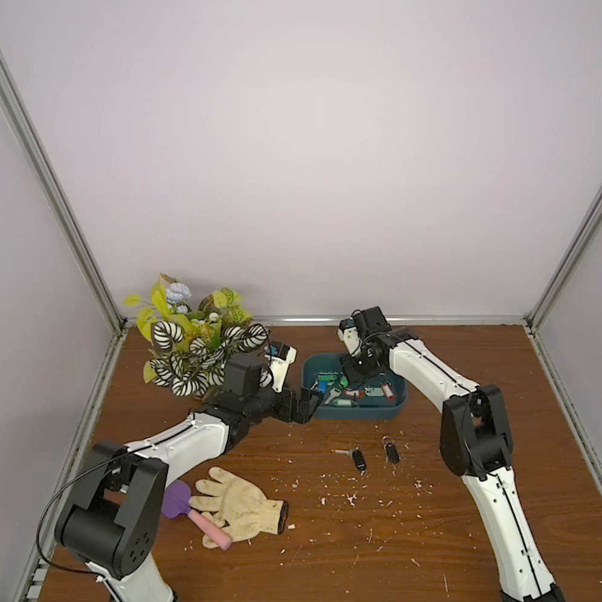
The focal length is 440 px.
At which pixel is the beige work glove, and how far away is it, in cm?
(226, 501), 90.0 cm
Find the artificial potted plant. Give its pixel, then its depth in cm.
(197, 347), 87.4 cm
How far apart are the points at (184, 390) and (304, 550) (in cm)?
38.4
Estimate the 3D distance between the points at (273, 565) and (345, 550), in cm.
14.2
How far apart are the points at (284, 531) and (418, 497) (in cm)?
28.7
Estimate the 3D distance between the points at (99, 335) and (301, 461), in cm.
68.1
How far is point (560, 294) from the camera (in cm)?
115.9
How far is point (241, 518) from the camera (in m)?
0.882
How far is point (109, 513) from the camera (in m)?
0.490
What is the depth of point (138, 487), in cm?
48.1
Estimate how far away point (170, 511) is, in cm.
89.0
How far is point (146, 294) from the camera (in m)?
0.941
